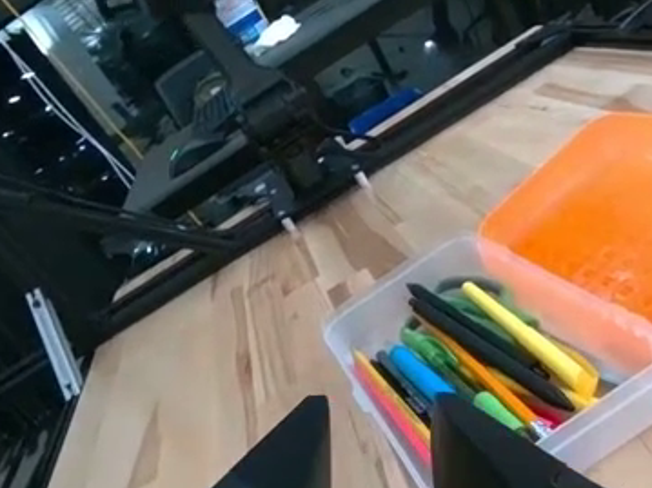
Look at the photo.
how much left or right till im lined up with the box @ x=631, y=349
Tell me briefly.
Lining my fingers up with the box @ x=631, y=349 takes a sideways move of 14 cm right.
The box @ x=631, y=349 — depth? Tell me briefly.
The box @ x=631, y=349 lies at roughly 29 cm from the camera.
